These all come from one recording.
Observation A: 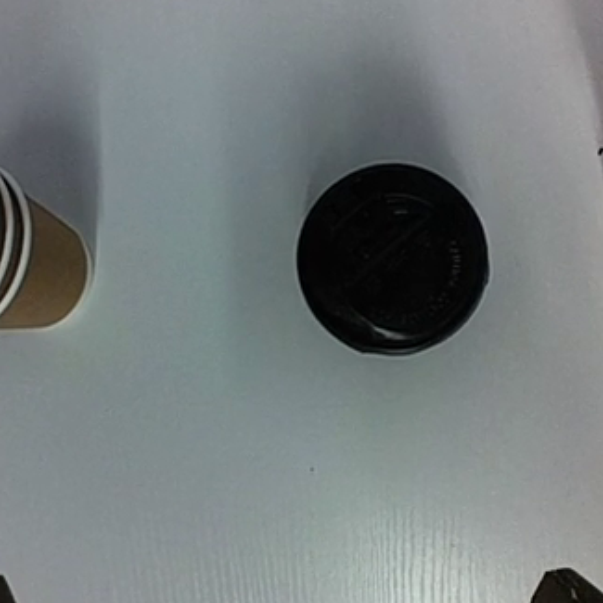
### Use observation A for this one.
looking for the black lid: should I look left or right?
right

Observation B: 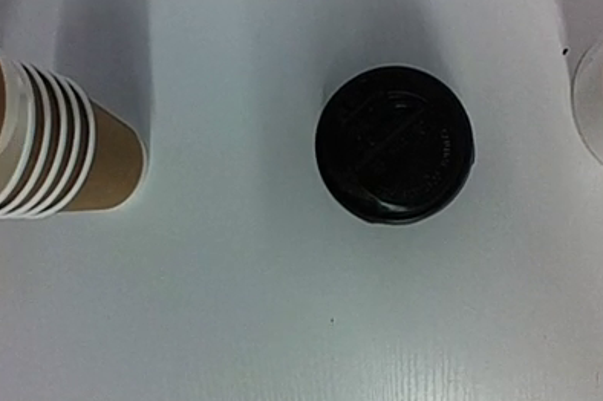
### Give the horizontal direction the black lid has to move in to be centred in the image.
left

